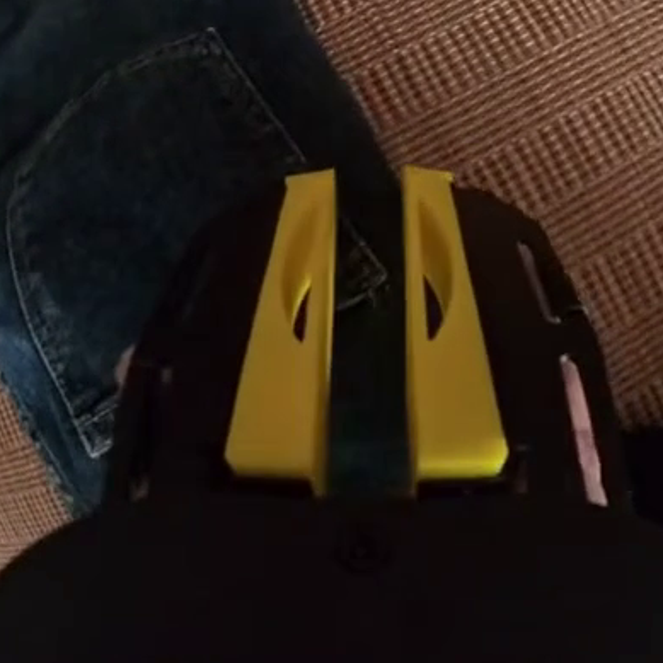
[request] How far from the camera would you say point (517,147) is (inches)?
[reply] around 9.8 inches
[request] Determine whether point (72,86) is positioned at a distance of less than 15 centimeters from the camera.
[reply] no
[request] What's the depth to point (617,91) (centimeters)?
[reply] around 22.8 centimeters
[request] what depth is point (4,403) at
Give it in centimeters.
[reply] around 36.4 centimeters
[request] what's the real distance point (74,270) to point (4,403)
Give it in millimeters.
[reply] around 152 millimeters
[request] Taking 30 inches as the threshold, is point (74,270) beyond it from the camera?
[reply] no
